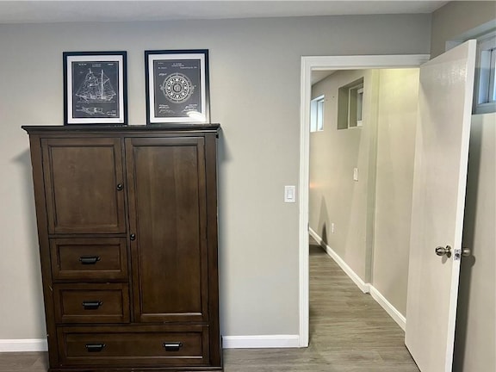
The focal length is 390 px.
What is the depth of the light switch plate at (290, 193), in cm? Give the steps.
Edges: (290, 185), (290, 202)
True size: about 12.4 cm
Apparent size = 202 - 185 = 17 px
Depth = focal length * true size / apparent size = 390 * 12.4 / 17 = 284.5 cm
